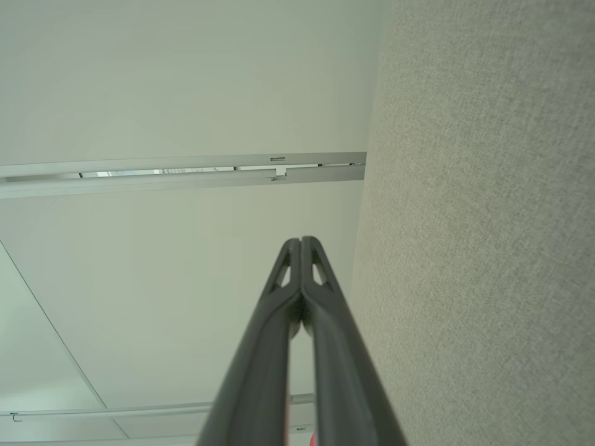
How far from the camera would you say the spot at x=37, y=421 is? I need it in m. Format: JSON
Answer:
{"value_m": 1.172}
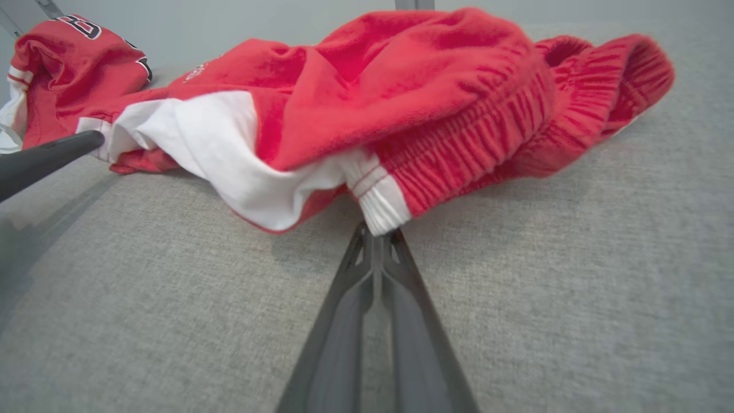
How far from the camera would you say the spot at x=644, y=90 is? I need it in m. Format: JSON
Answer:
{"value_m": 0.109}
